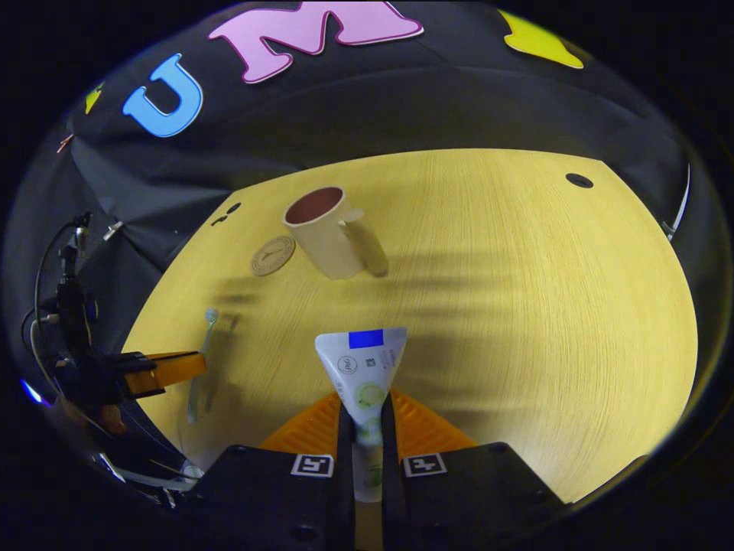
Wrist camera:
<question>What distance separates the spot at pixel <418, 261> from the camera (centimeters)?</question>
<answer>27.4 cm.</answer>
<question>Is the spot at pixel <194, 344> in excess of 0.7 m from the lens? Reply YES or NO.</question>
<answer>NO.</answer>
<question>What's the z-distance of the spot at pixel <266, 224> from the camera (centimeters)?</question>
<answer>47.5 cm.</answer>
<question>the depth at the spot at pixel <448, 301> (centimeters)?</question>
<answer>22.8 cm.</answer>
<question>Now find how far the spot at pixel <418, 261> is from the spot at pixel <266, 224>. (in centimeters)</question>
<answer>35.1 cm.</answer>
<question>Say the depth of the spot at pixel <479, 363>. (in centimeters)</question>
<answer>17.9 cm.</answer>
